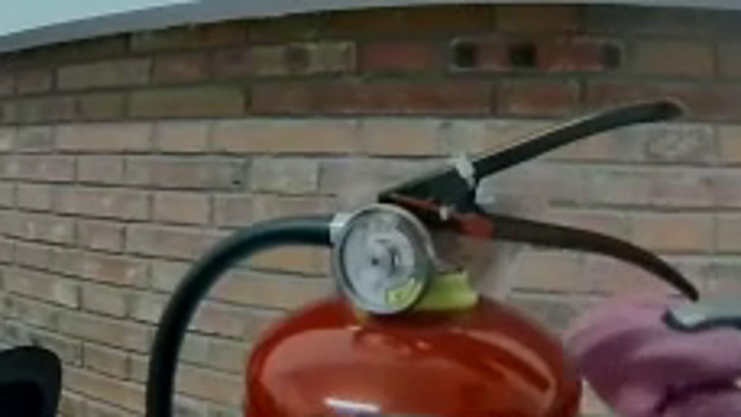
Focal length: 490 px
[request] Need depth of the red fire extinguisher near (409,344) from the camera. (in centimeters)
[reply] Approximately 15.1 centimetres
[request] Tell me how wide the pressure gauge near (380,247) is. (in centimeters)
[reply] Approximately 3.4 centimetres
